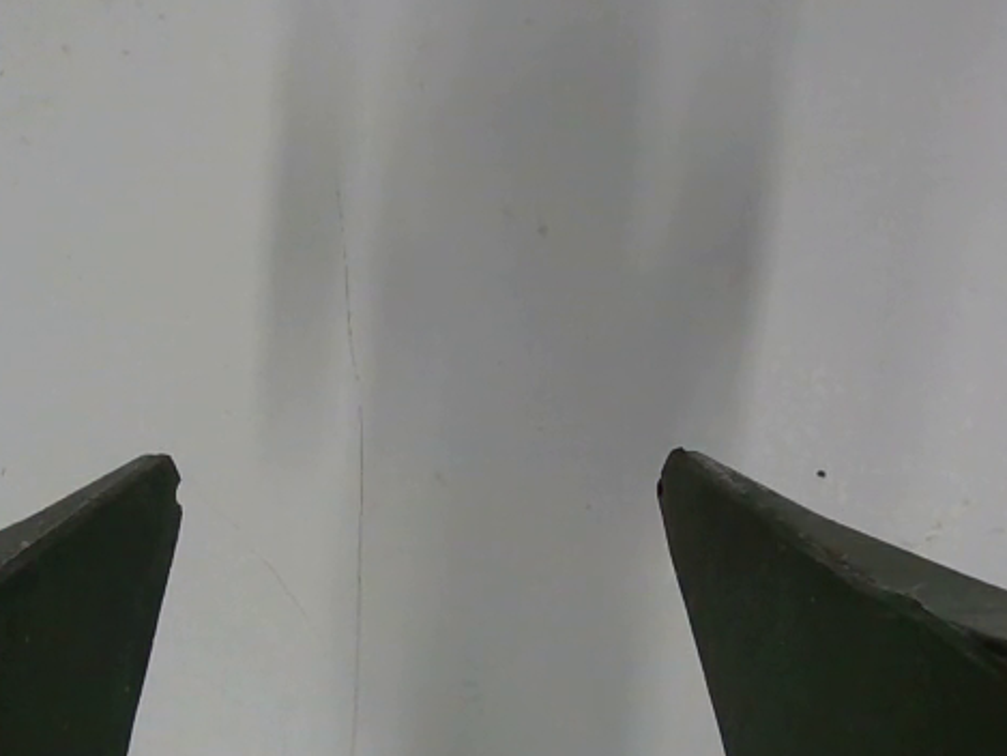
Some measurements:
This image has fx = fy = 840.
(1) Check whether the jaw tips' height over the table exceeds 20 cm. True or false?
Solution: false
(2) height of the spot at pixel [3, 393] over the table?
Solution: 0.0 cm
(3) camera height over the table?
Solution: 25.6 cm
